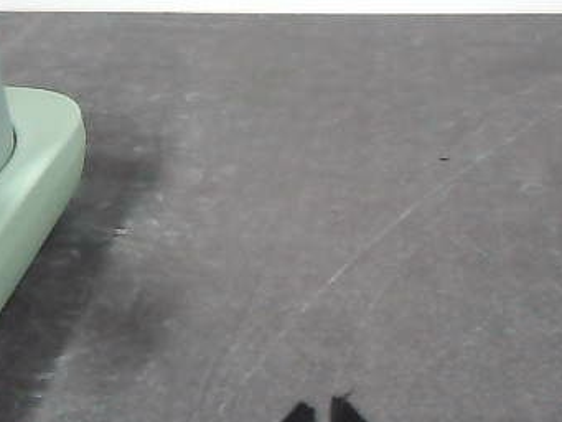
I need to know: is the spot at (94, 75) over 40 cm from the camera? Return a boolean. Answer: true
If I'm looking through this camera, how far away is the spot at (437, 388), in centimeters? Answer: 28.4 cm
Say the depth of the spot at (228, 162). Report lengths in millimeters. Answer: 451 mm
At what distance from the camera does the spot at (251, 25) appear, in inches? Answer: 26.6 in
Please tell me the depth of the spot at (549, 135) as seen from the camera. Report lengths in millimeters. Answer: 472 mm
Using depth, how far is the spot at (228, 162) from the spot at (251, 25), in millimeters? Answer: 262 mm
